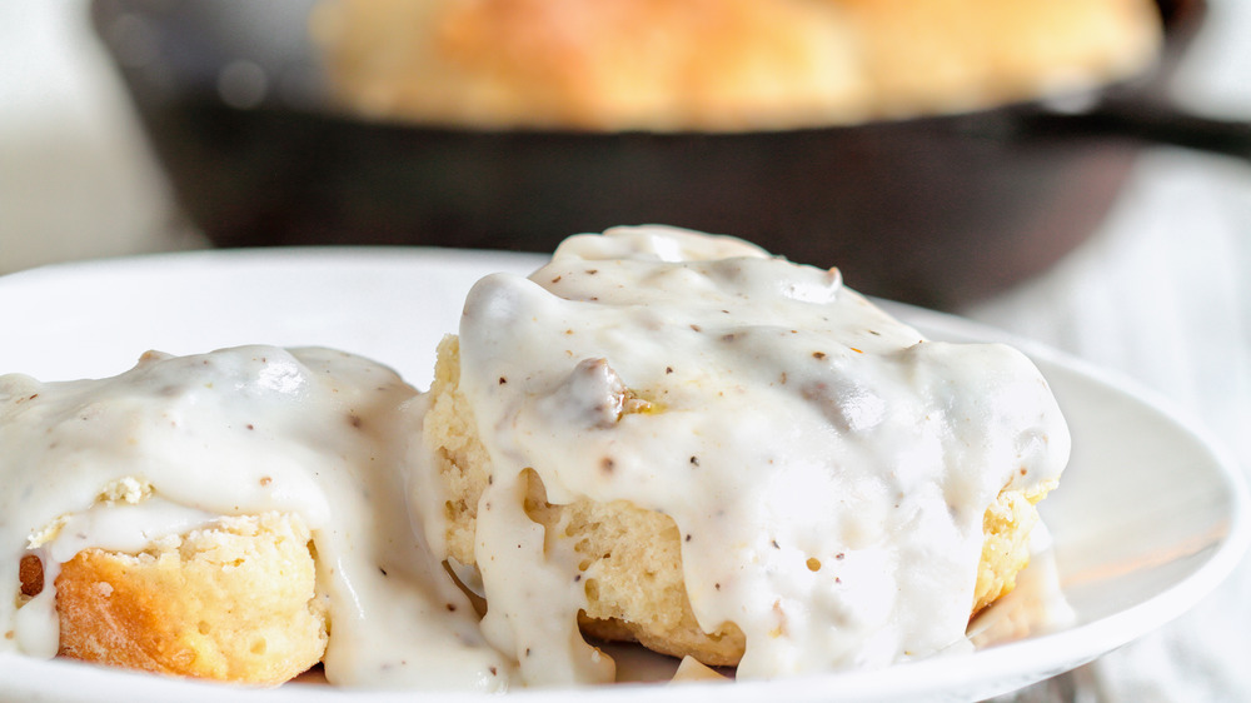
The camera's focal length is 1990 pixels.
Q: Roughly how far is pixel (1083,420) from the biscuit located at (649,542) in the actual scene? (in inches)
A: 3.9
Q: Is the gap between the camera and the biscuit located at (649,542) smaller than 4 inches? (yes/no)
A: no
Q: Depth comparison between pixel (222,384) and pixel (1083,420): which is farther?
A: pixel (1083,420)
